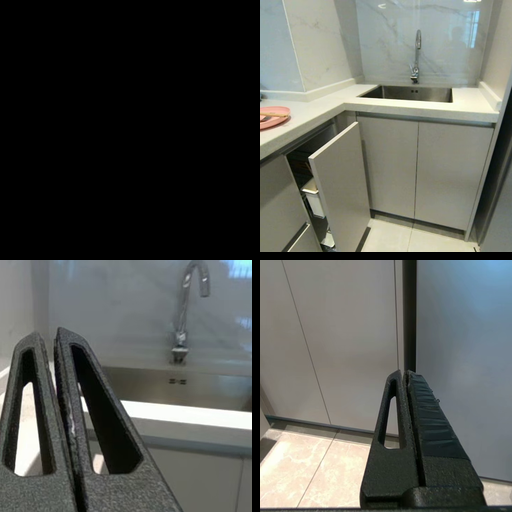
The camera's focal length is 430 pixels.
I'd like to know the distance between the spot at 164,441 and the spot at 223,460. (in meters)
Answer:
The actual distance between the spot at 164,441 and the spot at 223,460 is close to 0.12 m.
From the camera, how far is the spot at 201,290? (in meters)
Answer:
The spot at 201,290 lies at roughly 1.42 m from the camera.
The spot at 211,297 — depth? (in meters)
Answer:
Measured from the camera, the spot at 211,297 is 1.45 m away.
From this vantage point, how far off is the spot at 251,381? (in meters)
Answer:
From the look of it, the spot at 251,381 is 1.40 m from the camera.
